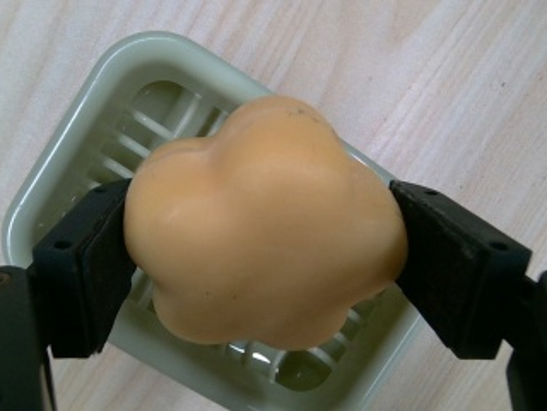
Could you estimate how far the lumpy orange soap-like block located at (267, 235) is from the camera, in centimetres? Its depth is about 7.2 cm.
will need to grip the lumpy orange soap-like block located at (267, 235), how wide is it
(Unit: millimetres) 56 mm wide.
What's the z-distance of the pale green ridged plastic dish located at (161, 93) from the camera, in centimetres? The depth is 11.4 cm.
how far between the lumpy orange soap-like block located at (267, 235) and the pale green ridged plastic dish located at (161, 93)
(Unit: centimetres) They're about 6.5 cm apart.
